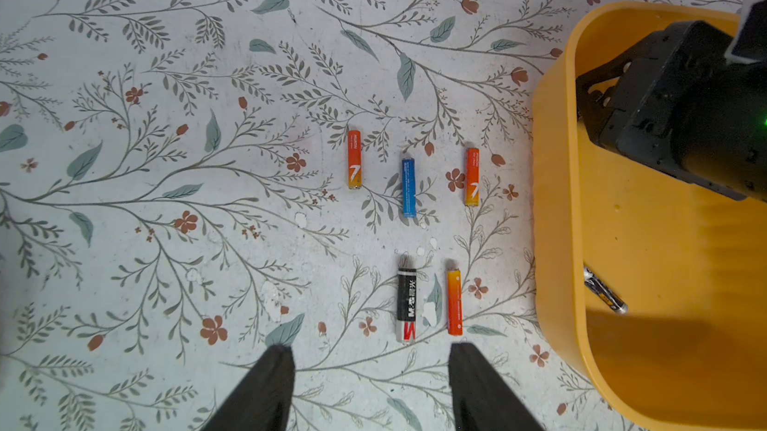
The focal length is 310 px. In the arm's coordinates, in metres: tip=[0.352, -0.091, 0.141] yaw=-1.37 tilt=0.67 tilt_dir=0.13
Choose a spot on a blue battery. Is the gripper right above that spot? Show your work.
Blue battery: pixel (408, 170)
Where the gripper would land: (370, 296)
Gap right in the image ≈ 0.029 m
Gap up in the image ≈ 0.088 m
Image right, in the arm's axes = (cos(yaw), sin(yaw)) = (cos(-1.37), sin(-1.37)) = (0.199, -0.980)
Image up, in the arm's axes = (-sin(yaw), cos(yaw)) = (0.980, 0.199)
Move = gap right × image right + gap up × image up = 0.029 × (0.199, -0.980) + 0.088 × (0.980, 0.199) = (0.092, -0.011) m
Goal = tip + move = (0.352, -0.091) + (0.092, -0.011) = (0.444, -0.102) m
Length of the move = √(0.092² + (-0.011)²) = 0.093 m
Lined up (within 0.02 m)? 0.093 ≥ 0.02, so no
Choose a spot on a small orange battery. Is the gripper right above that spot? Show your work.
Small orange battery: pixel (472, 166)
Where the gripper would land: (370, 296)
Gap right in the image ≈ 0.080 m
Gap up in the image ≈ 0.090 m
Image right, in the arm's axes = (cos(yaw), sin(yaw)) = (cos(-1.37), sin(-1.37)) = (0.199, -0.980)
Image up, in the arm's axes = (-sin(yaw), cos(yaw)) = (0.980, 0.199)
Move = gap right × image right + gap up × image up = 0.080 × (0.199, -0.980) + 0.090 × (0.980, 0.199) = (0.104, -0.060) m
Goal = tip + move = (0.352, -0.091) + (0.104, -0.060) = (0.456, -0.151) m
Length of the move = √(0.104² + (-0.060)²) = 0.120 m
Lined up (within 0.02 m)? 0.120 ≥ 0.02, so no
